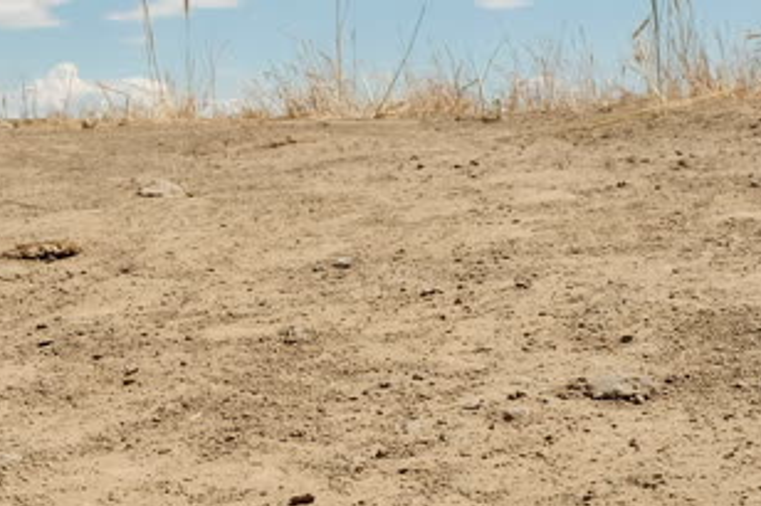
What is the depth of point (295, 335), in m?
3.348
